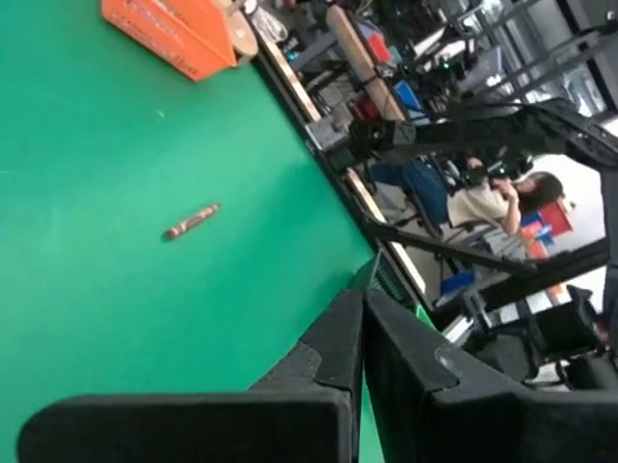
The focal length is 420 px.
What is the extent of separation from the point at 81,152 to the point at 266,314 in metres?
0.221

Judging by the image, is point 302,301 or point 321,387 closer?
point 321,387

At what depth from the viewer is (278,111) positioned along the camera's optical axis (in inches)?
28.31

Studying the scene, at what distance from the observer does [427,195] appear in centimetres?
242.8

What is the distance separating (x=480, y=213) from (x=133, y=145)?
2220mm

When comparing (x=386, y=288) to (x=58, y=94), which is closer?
(x=58, y=94)

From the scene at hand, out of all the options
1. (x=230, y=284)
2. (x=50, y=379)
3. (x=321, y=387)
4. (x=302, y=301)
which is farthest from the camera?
(x=302, y=301)

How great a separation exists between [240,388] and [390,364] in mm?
306

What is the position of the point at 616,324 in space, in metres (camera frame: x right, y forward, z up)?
(0.372, 0.486, -0.113)

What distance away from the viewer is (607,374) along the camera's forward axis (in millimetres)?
479

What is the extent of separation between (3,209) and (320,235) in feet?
1.385

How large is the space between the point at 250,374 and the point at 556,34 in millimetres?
3562

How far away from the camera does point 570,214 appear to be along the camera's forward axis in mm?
3475

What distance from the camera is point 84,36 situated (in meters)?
0.394

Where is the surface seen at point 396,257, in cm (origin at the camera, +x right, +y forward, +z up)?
(17.3, 81.7, -5.1)

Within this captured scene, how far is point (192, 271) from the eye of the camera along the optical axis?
0.370 metres

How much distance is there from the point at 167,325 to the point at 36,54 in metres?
0.238

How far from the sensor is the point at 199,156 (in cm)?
46.1

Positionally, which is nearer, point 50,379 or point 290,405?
point 290,405

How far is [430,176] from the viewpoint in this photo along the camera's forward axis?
95.01 inches

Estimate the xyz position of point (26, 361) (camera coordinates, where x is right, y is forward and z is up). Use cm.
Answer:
(-15.4, 22.9, -7.1)

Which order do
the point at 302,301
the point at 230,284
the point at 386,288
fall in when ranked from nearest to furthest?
the point at 230,284 → the point at 302,301 → the point at 386,288

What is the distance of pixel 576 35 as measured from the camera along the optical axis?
110.28 inches
